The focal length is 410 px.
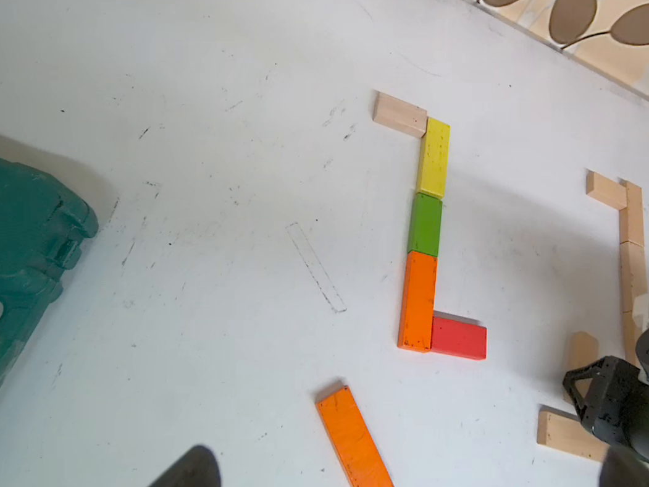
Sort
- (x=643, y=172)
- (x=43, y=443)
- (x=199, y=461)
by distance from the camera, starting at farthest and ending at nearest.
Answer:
(x=643, y=172)
(x=43, y=443)
(x=199, y=461)

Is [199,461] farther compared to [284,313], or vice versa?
[284,313]

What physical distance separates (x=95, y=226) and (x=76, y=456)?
0.147 m

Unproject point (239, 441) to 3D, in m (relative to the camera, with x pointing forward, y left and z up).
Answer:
(0.336, 0.060, -0.140)

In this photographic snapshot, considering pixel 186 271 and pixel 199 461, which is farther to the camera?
pixel 186 271

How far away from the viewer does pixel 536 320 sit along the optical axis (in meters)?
0.419

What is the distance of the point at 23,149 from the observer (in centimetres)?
36.9

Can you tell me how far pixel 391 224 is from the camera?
417mm

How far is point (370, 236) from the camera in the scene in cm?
40.8

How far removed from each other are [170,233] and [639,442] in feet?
1.389

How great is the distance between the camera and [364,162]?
432mm

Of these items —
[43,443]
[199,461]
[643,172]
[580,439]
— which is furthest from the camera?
[643,172]

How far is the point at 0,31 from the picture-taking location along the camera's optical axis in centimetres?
39.5

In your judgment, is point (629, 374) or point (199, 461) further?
point (629, 374)

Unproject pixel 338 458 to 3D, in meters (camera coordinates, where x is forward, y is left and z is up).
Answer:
(0.344, -0.014, -0.163)

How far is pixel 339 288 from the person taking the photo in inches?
15.18

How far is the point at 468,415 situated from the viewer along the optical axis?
37.4 centimetres

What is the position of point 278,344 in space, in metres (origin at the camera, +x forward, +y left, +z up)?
(0.361, 0.034, -0.078)

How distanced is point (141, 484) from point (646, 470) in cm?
32.7

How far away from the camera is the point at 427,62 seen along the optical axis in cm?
49.4

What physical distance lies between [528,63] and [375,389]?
46.8cm

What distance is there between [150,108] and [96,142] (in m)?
0.051

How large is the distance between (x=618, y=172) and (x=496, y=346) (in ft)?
1.094
